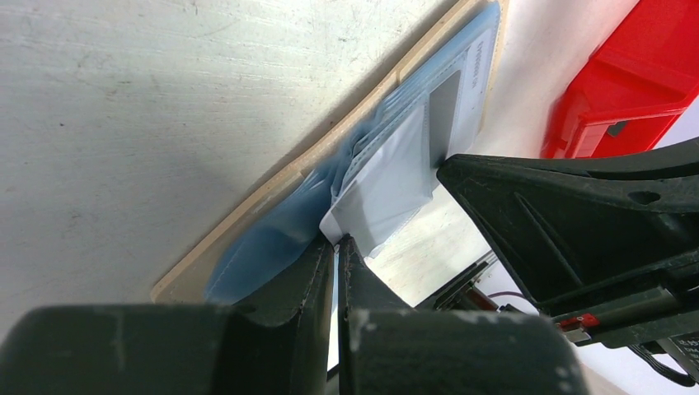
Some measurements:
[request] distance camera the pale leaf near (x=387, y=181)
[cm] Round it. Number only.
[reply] 15
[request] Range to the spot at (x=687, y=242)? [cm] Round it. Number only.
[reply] 13
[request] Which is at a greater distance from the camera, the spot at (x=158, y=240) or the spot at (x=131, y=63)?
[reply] spot at (x=158, y=240)
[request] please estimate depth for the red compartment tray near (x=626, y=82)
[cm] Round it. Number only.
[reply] 28
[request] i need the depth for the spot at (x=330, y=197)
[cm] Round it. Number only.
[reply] 14
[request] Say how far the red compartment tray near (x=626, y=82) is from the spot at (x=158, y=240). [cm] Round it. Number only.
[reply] 35
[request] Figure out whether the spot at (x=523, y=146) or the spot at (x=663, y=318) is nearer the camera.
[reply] spot at (x=663, y=318)
